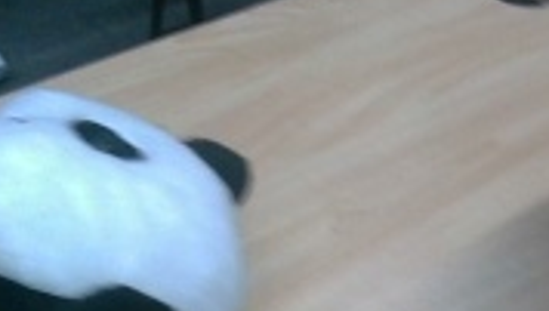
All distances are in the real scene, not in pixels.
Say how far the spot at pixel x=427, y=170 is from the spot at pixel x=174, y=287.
19.6 cm.
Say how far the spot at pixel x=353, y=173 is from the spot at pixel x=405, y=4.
17.8 cm.
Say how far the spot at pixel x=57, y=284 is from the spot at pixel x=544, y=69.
34.4 cm.
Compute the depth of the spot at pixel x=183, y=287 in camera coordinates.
19.4 cm.
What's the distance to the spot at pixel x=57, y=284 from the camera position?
17.1 cm.
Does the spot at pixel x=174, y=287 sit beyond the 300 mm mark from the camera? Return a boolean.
False
